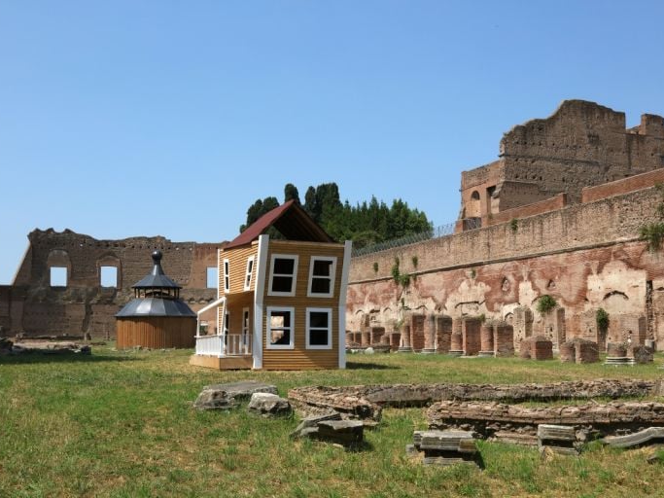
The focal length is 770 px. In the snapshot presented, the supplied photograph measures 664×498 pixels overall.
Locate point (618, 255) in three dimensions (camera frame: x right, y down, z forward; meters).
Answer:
(8.86, 0.20, 23.73)

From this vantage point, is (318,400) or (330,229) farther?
(330,229)

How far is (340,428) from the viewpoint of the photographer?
26.6 ft

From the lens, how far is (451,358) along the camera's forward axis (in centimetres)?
2465

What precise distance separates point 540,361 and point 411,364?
3729 millimetres

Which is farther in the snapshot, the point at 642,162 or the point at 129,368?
the point at 642,162

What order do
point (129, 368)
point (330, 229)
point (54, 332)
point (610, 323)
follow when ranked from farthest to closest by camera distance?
point (330, 229) > point (54, 332) > point (610, 323) > point (129, 368)

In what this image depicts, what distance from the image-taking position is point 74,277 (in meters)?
58.1

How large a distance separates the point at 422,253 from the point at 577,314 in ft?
40.6

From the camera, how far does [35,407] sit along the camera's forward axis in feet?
36.5

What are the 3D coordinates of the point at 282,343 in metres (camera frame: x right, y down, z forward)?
(-1.27, 2.43, 19.77)

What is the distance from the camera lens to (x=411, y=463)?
740 cm

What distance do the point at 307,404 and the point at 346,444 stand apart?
2423 mm

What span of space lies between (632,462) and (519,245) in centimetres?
2227

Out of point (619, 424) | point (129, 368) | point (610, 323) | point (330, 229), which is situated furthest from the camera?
point (330, 229)

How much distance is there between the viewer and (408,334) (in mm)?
30927

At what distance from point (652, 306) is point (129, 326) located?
2115cm

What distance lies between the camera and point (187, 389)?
13327 mm

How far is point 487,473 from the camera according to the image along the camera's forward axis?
280 inches

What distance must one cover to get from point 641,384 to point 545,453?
5905mm

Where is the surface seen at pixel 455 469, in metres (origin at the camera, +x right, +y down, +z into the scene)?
(1.14, 2.03, 7.09)

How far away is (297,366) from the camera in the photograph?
63.8ft
